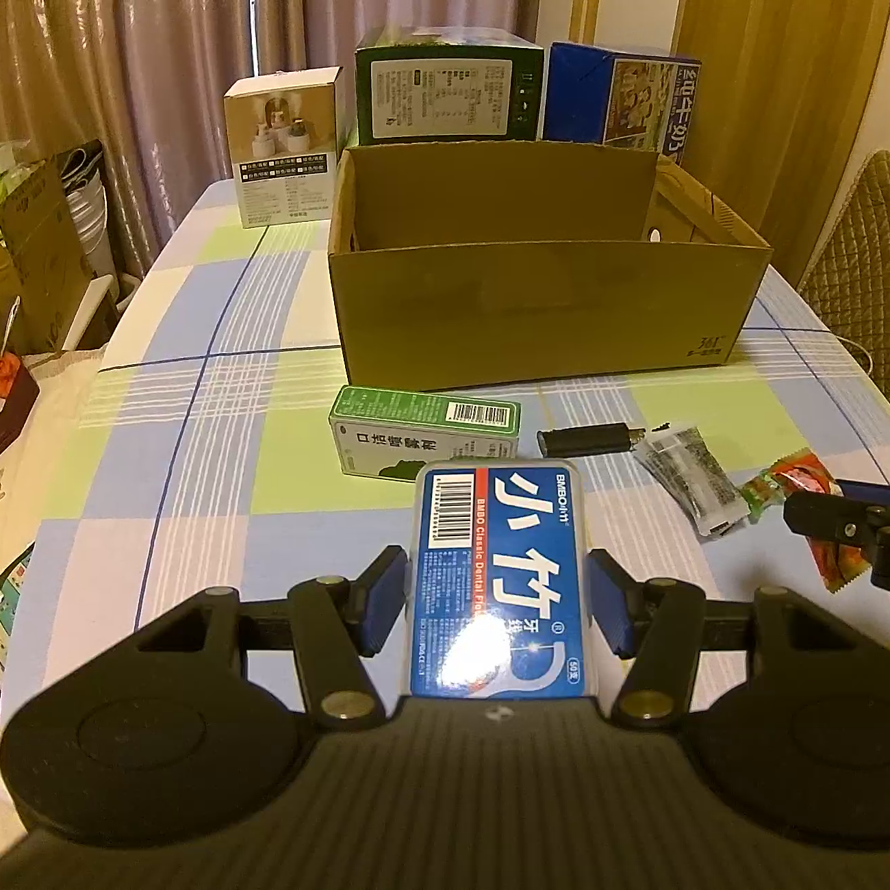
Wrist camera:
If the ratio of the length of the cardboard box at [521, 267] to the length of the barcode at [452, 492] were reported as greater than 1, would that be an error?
no
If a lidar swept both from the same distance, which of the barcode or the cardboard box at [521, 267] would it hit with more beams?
the cardboard box
